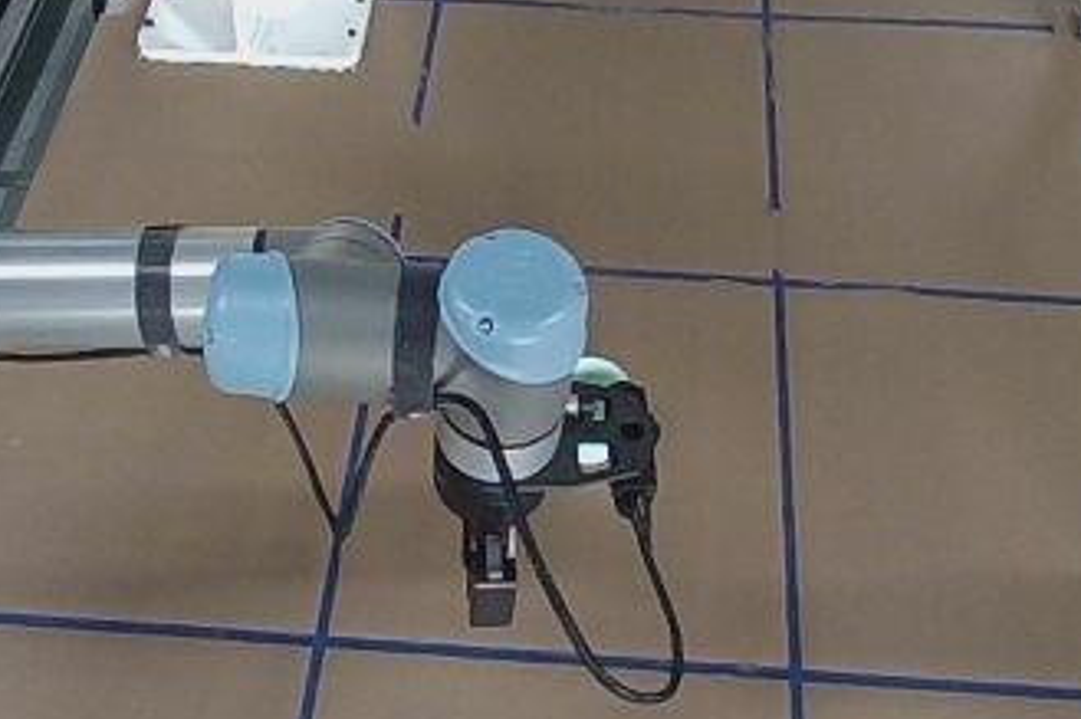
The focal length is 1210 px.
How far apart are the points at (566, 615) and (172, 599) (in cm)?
34.1
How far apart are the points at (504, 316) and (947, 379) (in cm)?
71.3
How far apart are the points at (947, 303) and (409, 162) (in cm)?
58.9
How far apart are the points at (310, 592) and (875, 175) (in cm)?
73.9
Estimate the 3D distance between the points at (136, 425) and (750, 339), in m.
0.597
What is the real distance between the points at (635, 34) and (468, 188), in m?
0.312
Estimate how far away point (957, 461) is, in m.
1.123
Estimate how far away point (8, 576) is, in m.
1.058
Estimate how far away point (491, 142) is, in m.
1.351
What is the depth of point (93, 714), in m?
0.989
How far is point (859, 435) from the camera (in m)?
1.140
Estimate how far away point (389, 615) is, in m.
1.038
